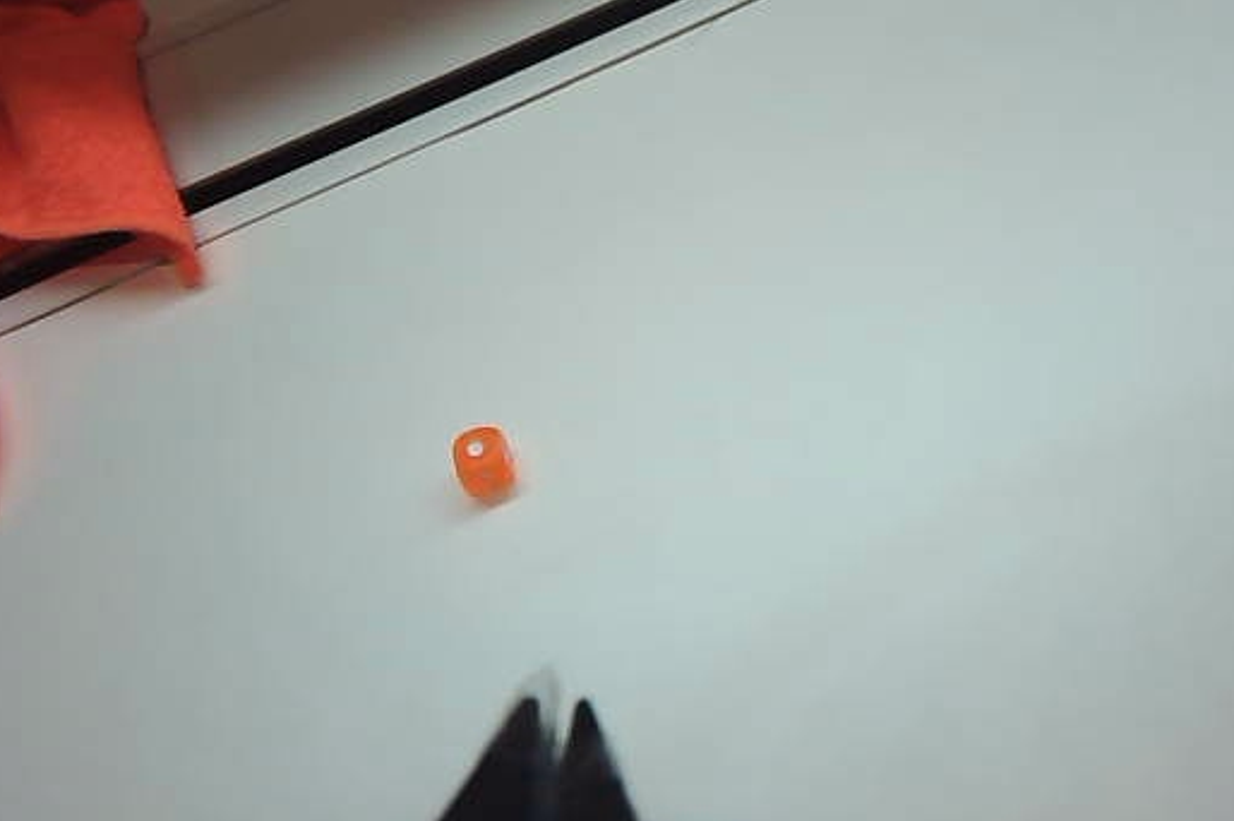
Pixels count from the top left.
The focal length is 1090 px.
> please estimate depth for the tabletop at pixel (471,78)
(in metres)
0.352 m.
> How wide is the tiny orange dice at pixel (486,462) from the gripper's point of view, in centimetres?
1.4 cm.
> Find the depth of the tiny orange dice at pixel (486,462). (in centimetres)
25.1 cm.
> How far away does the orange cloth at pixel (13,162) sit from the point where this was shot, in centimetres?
33.1 cm.
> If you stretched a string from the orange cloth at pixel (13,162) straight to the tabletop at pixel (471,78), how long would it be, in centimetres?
13.9 cm.
